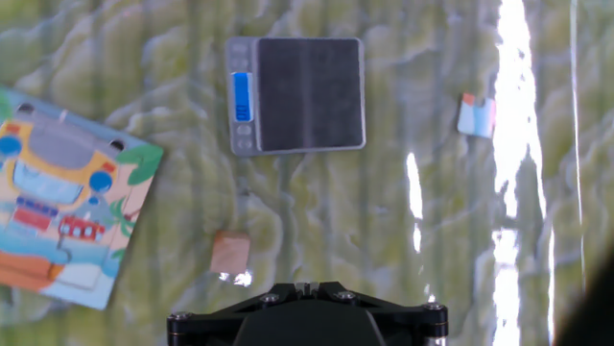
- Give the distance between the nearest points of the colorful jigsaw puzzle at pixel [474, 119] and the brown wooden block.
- Approx. 24.4 cm
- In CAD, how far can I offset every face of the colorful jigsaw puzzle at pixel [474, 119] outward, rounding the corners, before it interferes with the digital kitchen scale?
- Approx. 10.7 cm
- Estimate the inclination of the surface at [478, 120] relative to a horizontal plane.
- Approx. 1°
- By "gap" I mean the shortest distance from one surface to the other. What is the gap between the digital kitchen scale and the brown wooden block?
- Approx. 6.9 cm
